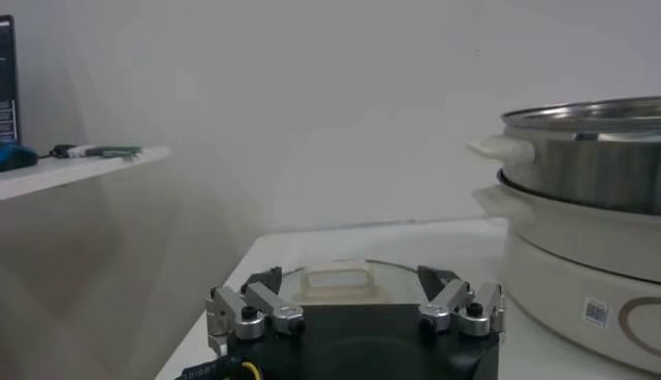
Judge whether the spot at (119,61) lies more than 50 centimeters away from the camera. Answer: yep
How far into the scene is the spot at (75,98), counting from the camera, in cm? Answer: 68.5 centimeters
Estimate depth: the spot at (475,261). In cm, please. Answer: 51.5 centimeters
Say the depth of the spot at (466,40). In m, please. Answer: 0.610 meters
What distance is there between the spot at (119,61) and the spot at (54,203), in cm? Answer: 35.4 centimeters
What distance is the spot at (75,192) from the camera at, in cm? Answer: 73.3 centimeters
